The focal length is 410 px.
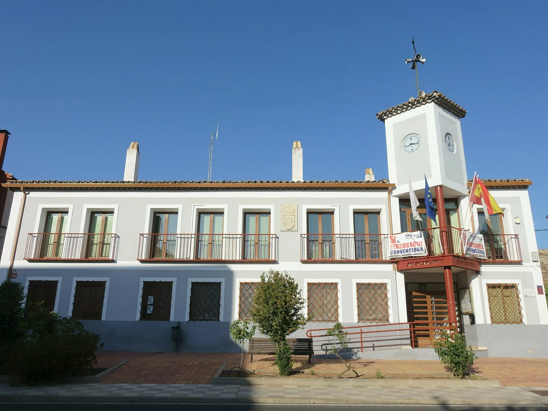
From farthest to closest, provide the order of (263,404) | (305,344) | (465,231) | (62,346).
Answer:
(465,231) > (305,344) > (62,346) > (263,404)

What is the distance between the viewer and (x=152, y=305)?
16259 millimetres

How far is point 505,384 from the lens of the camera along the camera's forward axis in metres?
10.7

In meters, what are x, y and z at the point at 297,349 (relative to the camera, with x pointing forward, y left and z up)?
(12.50, -0.73, -4.42)

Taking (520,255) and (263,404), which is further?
(520,255)

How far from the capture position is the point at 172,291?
1623cm

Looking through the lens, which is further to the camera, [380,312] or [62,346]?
[380,312]

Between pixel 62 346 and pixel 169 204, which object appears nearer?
pixel 62 346

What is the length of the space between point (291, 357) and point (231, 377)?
242 cm

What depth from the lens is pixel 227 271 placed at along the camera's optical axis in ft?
53.6

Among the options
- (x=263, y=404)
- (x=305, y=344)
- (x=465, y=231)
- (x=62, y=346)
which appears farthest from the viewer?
(x=465, y=231)

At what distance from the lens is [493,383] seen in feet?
34.3

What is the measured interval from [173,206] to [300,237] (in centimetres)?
561

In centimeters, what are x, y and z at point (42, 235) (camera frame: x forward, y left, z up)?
(1732, 986, -127)

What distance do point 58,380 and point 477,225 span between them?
15708 mm

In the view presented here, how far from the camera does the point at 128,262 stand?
1665 cm

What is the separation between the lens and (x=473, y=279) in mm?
16206

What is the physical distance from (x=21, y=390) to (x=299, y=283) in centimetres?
962

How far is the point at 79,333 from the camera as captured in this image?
11117mm

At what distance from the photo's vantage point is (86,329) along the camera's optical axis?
51.9 ft

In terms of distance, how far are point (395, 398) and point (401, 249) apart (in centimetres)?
782

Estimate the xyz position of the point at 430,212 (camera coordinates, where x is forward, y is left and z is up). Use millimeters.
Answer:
(15675, -6015, -257)

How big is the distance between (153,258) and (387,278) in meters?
9.49
